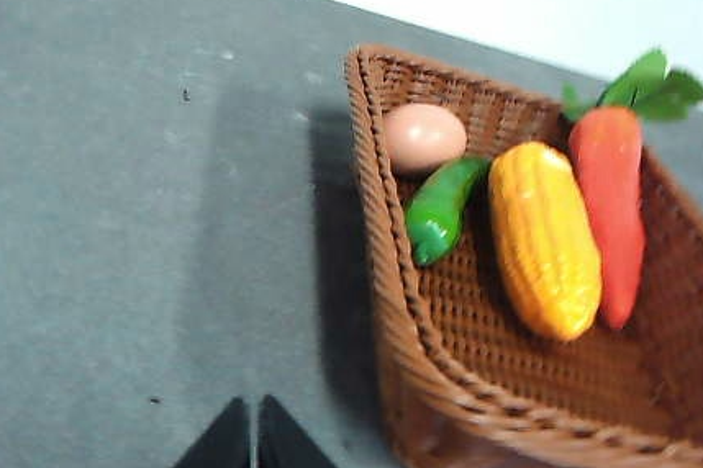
The jaws are nearer to one of the corn and the red-orange carrot, namely the corn.
Aligning the TCP with the green pepper requires a shift to the right.
From where the picture was taken, the green pepper is about 14.2 in away.
